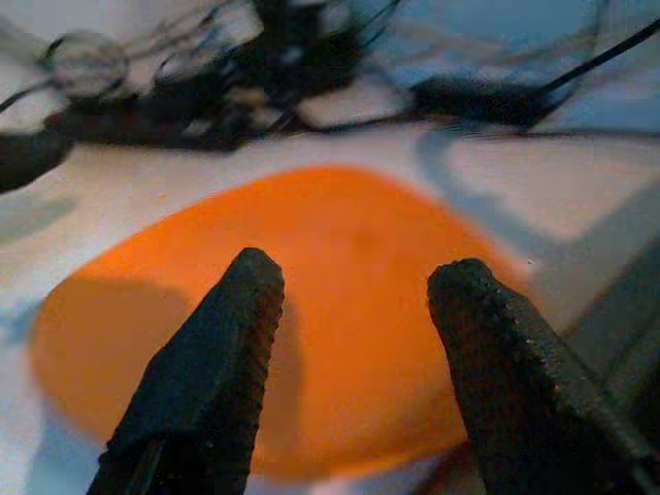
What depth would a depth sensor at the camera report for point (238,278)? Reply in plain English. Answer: About 8 centimeters from the camera.
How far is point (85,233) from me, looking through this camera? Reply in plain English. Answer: It's about 33 centimeters away.
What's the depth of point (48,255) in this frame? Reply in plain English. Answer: It's 31 centimeters away.
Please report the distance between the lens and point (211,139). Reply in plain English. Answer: Maybe 44 centimeters.
